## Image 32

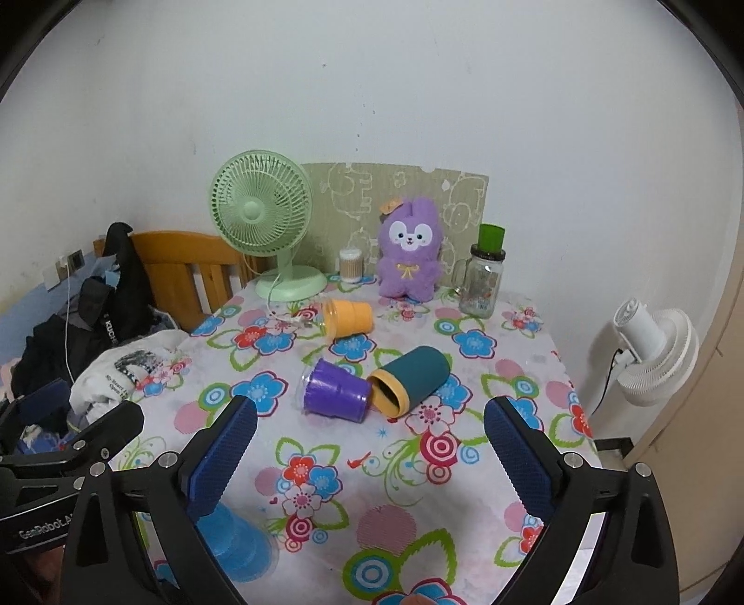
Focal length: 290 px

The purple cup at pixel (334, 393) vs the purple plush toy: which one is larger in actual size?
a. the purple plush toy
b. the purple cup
a
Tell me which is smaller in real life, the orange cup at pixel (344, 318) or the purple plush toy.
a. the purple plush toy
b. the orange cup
b
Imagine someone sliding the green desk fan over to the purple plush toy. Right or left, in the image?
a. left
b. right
b
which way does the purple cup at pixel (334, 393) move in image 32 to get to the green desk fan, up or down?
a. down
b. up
b
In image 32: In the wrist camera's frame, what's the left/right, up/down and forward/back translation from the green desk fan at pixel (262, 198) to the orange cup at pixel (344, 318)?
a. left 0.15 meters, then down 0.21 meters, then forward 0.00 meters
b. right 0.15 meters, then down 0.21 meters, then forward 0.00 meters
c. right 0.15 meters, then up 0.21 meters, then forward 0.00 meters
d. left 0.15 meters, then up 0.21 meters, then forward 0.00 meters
b
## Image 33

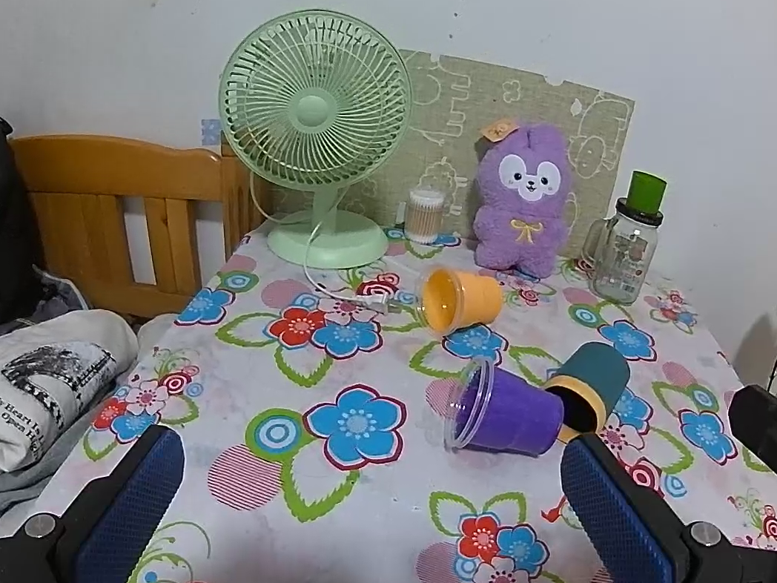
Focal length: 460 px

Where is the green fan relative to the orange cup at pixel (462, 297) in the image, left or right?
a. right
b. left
b
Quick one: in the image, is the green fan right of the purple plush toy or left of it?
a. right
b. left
b
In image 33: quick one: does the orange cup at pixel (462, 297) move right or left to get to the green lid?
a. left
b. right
b
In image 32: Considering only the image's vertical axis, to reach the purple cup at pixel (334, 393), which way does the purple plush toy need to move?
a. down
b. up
a
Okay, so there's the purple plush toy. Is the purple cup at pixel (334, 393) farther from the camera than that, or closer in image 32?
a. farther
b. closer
b
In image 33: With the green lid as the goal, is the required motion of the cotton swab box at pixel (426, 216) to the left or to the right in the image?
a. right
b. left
a
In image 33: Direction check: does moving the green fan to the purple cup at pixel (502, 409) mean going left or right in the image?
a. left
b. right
b
